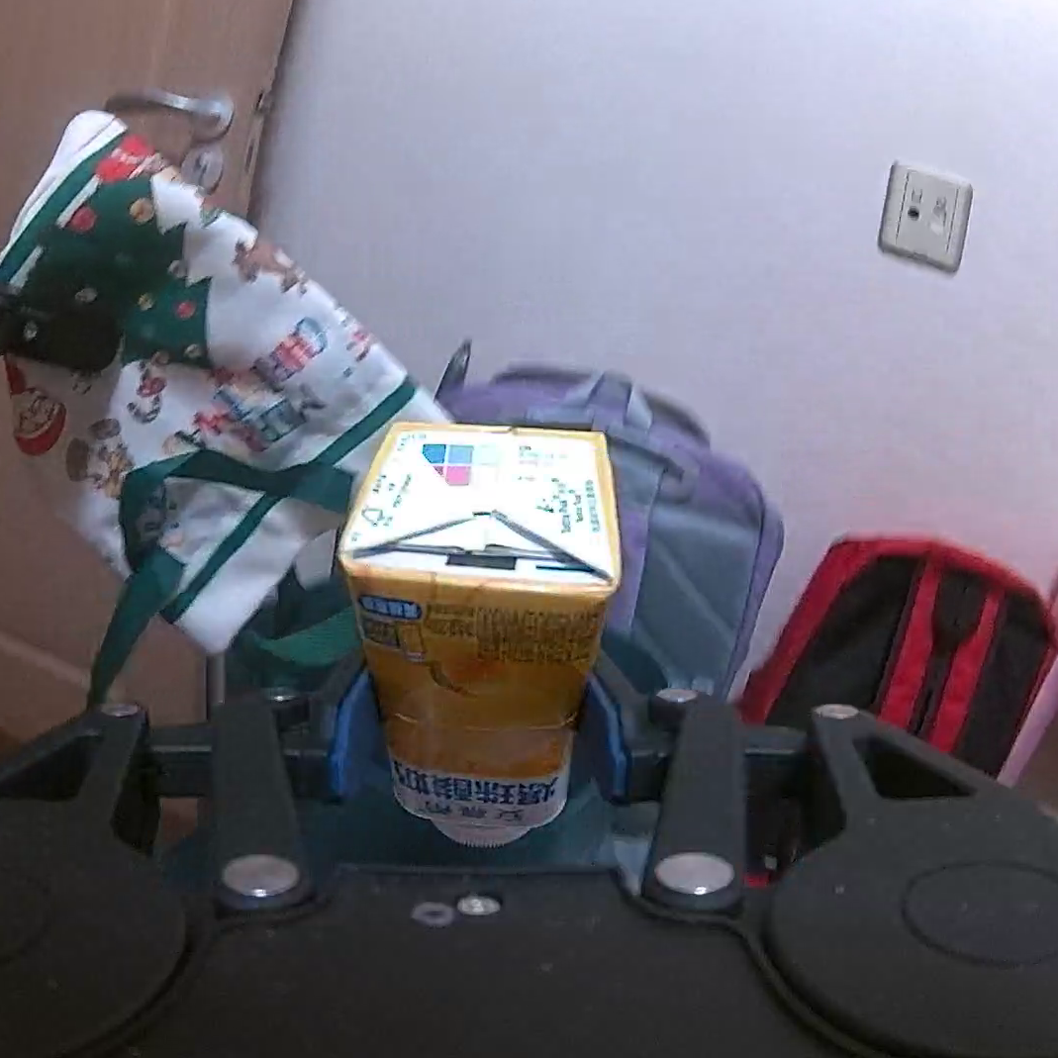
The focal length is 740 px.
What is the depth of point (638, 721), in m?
0.101
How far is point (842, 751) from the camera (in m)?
0.077
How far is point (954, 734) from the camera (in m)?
0.555
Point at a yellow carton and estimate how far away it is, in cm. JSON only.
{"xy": [482, 600], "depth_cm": 10.5}
